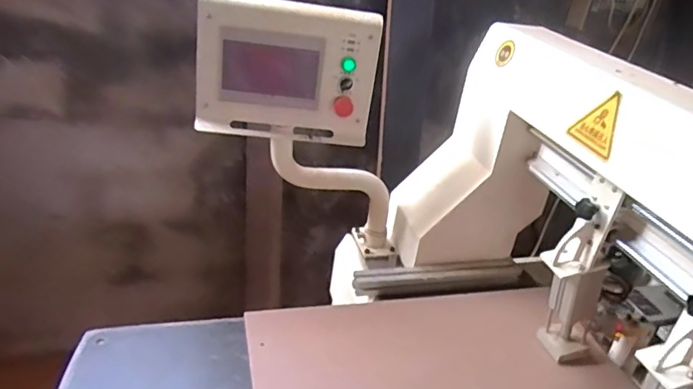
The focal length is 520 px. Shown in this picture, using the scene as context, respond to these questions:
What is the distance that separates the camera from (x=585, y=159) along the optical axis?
2.761 ft

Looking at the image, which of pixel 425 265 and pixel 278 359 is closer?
pixel 278 359

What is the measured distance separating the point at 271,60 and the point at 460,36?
0.607 m

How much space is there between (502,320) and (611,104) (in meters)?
0.514

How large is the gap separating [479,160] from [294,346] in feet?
1.838

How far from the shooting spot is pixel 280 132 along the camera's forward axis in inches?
44.05

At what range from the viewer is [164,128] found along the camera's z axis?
154.6cm

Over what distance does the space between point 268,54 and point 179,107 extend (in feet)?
1.306

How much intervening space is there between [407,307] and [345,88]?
492mm

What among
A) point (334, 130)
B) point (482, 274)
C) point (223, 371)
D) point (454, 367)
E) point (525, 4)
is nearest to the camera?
point (223, 371)

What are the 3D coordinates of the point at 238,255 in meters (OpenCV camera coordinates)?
(-0.368, 0.206, 1.767)

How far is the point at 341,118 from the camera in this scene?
1.063 metres

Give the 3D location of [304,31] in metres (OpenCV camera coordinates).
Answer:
(-0.082, -0.321, 1.010)

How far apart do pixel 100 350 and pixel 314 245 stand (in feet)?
3.349

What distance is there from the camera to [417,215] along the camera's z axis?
47.97 inches

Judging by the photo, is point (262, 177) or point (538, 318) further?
point (262, 177)

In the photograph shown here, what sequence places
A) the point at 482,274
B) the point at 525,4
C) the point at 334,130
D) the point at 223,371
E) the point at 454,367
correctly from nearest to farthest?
the point at 223,371 < the point at 454,367 < the point at 334,130 < the point at 482,274 < the point at 525,4

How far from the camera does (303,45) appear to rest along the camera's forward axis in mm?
1039

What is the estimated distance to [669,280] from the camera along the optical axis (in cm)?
75.6

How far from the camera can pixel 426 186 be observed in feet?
4.056

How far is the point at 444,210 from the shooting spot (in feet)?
3.761

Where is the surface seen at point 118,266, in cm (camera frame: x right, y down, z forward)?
(-75.8, 24.0, 173.6)
